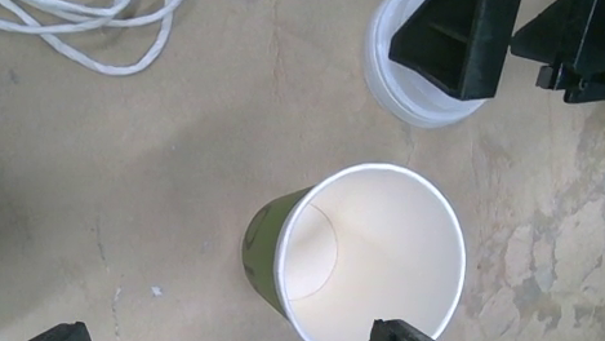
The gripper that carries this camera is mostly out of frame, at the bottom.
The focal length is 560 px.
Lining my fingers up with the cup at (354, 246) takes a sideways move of 2.5 inches right.
